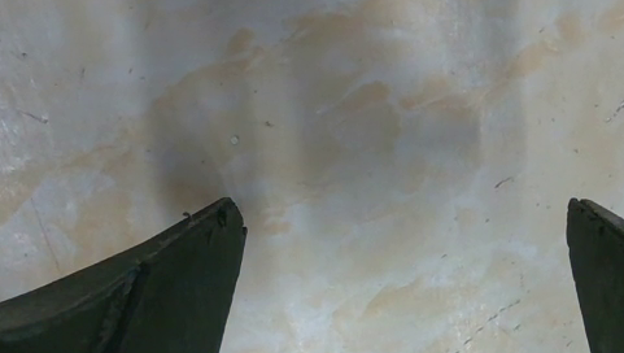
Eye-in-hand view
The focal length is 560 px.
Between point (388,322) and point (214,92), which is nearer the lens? point (214,92)
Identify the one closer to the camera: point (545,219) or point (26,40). point (26,40)
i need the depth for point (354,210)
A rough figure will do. about 167 millimetres
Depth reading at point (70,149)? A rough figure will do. about 146 millimetres
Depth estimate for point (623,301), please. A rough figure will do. about 103 millimetres
